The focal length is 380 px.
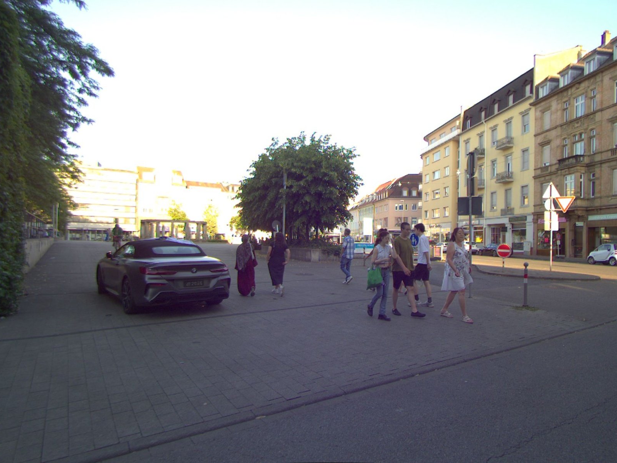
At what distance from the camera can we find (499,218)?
1787 inches

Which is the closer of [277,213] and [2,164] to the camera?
[2,164]

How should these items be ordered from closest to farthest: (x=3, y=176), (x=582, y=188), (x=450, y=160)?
(x=3, y=176) → (x=582, y=188) → (x=450, y=160)

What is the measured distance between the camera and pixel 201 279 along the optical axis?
7.41 m

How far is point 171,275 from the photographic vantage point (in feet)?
23.4

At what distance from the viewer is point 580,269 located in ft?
58.1

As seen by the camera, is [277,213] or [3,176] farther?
[277,213]

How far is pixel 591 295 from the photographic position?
9825 mm

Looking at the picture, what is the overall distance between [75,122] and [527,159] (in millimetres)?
42212

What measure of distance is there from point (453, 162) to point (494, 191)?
13.0 metres

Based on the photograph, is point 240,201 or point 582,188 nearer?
point 240,201

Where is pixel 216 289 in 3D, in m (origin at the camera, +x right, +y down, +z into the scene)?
(-1.82, 1.11, 7.65)

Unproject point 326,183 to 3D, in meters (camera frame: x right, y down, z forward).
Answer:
(0.99, -2.53, 20.67)

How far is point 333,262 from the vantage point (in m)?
19.0

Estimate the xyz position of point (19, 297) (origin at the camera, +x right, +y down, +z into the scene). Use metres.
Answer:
(-6.16, 1.35, 8.49)

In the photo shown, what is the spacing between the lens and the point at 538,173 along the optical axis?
3888 centimetres

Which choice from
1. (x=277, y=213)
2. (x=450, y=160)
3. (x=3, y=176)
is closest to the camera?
(x=3, y=176)

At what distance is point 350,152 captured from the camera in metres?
21.4

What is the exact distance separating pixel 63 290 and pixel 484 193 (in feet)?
162

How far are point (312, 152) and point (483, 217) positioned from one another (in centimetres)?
3483

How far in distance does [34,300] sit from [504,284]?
41.5 ft

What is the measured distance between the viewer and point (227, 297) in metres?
8.85

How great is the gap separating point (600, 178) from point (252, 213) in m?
29.7
